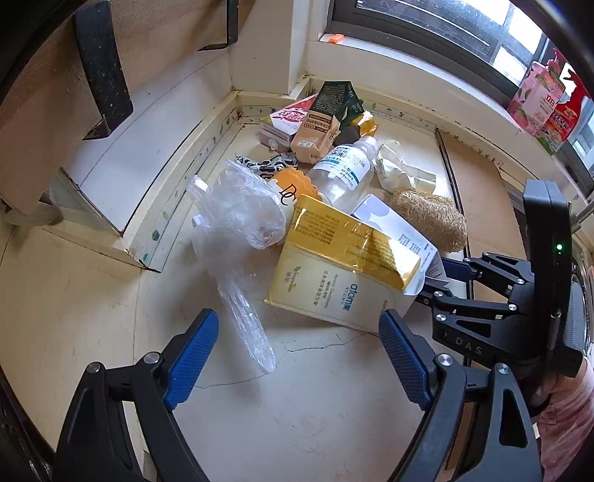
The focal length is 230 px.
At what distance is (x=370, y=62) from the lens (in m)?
0.262

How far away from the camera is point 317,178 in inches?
7.39

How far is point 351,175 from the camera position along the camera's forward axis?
0.619 ft

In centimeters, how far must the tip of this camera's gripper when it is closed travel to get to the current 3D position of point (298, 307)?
4.5

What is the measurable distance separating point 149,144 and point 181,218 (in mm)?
86

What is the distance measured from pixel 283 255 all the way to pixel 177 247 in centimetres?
11.2

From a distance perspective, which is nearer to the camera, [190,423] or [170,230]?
[190,423]

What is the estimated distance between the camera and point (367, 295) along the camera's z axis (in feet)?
0.589

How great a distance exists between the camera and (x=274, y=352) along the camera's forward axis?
171mm

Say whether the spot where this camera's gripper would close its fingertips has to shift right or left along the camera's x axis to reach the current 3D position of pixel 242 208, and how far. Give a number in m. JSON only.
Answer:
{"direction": "left", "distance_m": 0.035}

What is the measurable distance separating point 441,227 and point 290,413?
216mm

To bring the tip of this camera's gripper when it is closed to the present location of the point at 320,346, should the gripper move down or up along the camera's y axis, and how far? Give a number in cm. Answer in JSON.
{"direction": "down", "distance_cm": 4.3}

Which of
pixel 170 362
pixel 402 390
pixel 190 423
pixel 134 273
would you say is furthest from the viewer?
pixel 134 273

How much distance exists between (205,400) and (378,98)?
47.4 cm

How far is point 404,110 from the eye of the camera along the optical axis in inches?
12.47

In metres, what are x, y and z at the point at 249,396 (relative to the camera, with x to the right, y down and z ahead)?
(-0.036, 0.116, 0.154)

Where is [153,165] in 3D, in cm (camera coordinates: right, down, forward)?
(-13.8, -8.4, 18.2)

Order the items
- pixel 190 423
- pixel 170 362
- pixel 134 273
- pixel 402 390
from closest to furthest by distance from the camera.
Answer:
1. pixel 170 362
2. pixel 190 423
3. pixel 402 390
4. pixel 134 273

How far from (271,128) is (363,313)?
0.219 m

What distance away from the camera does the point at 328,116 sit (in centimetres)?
21.5

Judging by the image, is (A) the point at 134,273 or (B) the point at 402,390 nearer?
(B) the point at 402,390

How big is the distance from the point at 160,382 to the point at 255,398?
4.53 inches

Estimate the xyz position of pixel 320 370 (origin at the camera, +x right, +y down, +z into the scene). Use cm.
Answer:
(2.1, 9.6, 16.7)

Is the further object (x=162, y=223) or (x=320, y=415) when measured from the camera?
(x=162, y=223)

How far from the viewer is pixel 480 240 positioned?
0.224 meters

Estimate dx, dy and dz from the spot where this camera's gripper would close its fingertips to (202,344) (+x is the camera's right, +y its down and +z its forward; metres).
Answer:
(-0.043, 0.009, -0.035)

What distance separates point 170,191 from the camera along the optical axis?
0.672ft
